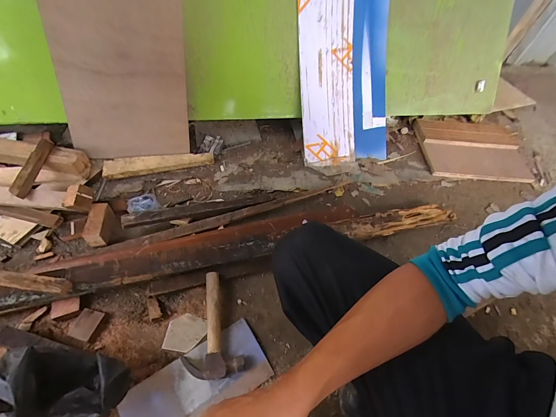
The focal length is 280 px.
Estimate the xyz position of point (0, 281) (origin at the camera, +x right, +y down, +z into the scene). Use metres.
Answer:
(-0.560, 0.147, 0.556)

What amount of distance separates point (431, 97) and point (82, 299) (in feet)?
4.209

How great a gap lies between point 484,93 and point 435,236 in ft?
2.467

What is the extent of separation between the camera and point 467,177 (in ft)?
3.307

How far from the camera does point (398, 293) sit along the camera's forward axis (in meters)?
0.307

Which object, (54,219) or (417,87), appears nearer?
(54,219)

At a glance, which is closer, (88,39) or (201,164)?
(88,39)

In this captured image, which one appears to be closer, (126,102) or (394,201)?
(126,102)

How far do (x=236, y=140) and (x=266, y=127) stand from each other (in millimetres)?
144

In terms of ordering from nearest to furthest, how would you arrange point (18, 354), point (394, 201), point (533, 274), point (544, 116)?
point (533, 274)
point (18, 354)
point (394, 201)
point (544, 116)

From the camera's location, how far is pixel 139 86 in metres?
0.758

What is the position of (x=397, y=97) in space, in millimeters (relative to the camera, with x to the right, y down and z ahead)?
(455, -423, 1049)

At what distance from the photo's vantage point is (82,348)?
0.572 m

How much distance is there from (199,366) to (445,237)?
765 millimetres

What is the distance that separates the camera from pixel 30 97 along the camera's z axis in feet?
2.562

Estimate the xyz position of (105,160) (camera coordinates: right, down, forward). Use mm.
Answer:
(-517, -144, 830)

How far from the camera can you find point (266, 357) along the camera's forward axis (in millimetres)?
602

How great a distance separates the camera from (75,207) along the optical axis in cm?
67.9

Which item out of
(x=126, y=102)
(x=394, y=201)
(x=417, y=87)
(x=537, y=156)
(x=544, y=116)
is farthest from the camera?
(x=544, y=116)

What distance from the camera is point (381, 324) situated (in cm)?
29.7

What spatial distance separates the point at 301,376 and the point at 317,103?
2.775ft

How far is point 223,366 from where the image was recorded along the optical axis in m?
0.558

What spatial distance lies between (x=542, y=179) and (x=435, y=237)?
1.919 feet
